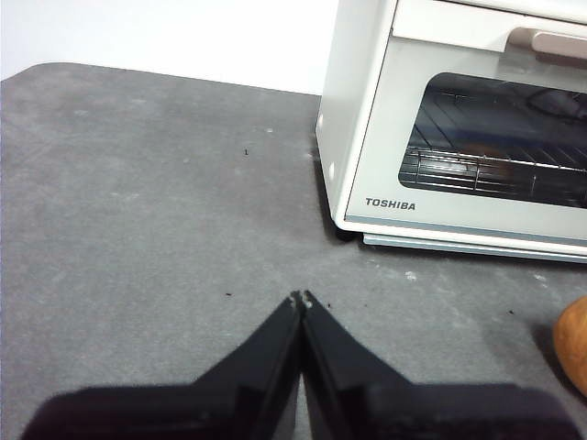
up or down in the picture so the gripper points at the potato down
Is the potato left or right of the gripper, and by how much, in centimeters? right 17.2 cm
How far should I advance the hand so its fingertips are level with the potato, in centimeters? 12.1 cm
